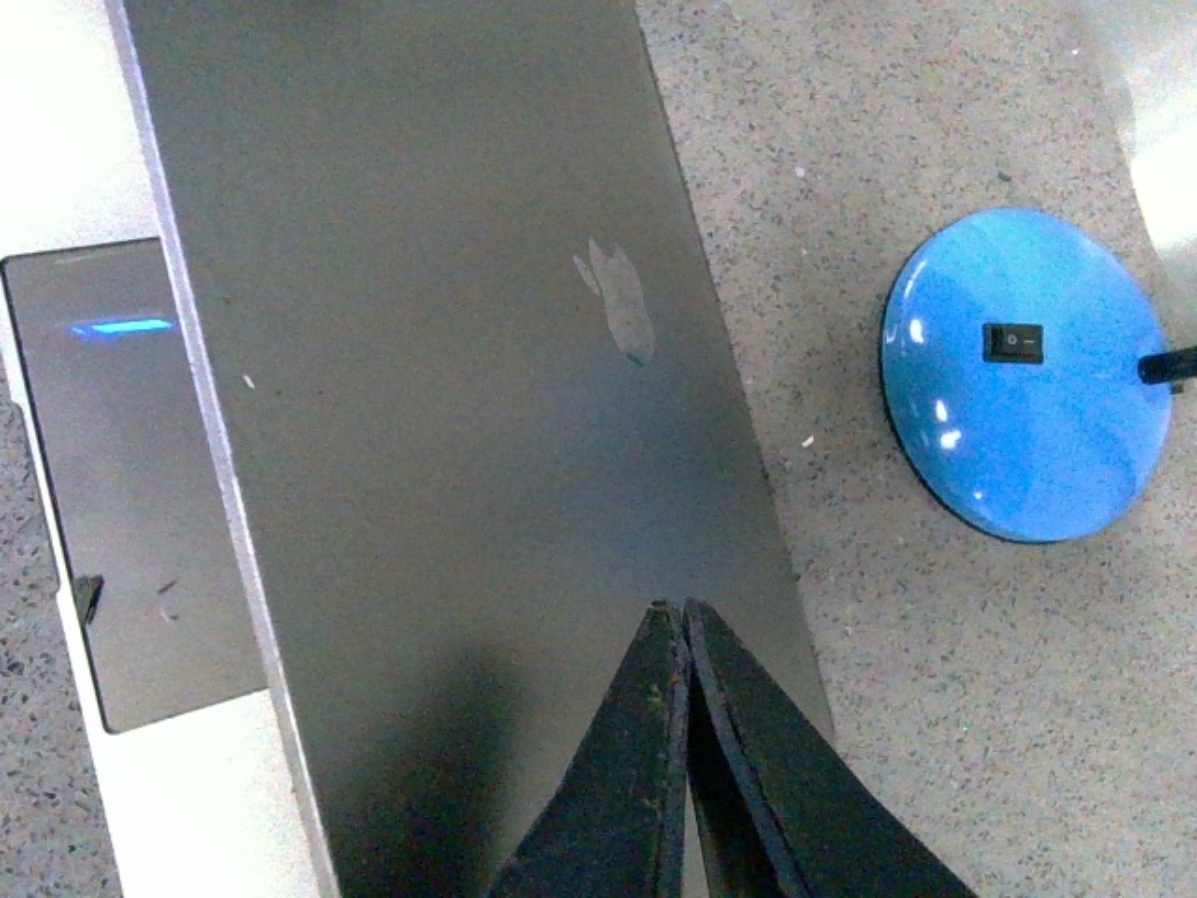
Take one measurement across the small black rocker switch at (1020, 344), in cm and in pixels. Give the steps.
True size ~ 2.2 cm
Edge pixels: (984, 344), (1042, 344)
Size in pixels = 1042 - 984 = 58 px
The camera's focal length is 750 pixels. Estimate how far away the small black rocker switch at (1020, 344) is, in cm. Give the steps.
Distance = focal length * true size / size in pixels = 750 * 2.2 / 58 = 28.4 cm
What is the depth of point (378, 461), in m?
0.10
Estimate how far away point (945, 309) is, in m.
0.29
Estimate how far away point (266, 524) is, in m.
0.09
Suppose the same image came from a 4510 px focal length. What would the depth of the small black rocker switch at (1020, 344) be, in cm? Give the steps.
Distance = focal length * true size / size in pixels = 4510 * 2.2 / 58 = 171.1 cm
